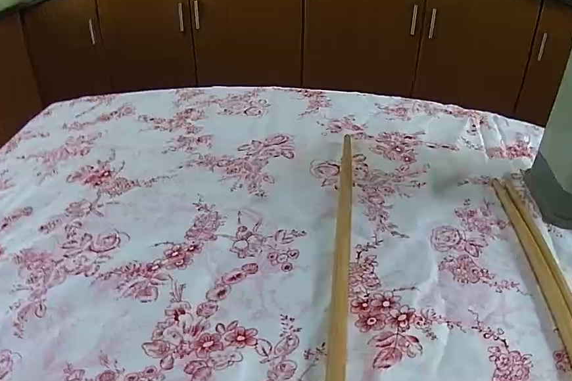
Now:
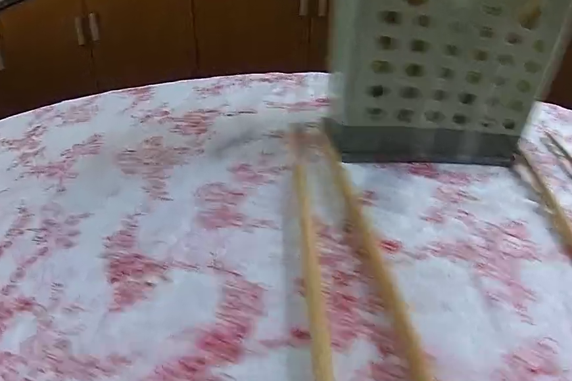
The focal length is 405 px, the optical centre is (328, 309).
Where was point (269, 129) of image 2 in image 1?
[480, 174]
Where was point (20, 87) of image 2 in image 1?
[112, 65]
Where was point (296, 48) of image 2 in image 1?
[405, 68]
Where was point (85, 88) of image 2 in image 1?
[185, 75]
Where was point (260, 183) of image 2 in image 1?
[491, 235]
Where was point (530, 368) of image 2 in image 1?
out of view
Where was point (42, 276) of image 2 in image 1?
[258, 302]
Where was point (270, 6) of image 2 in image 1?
[381, 21]
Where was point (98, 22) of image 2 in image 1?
[203, 11]
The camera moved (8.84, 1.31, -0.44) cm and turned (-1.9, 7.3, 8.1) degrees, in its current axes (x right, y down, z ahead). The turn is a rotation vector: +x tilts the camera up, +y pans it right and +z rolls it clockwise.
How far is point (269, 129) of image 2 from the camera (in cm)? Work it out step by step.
In image 1: (480, 174)
Lens distortion: too large to triangulate
Depth by eye ≈ 24.0 cm
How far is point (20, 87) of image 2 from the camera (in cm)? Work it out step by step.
In image 1: (112, 65)
Lens distortion: too large to triangulate
Depth by eye ≈ 99.6 cm
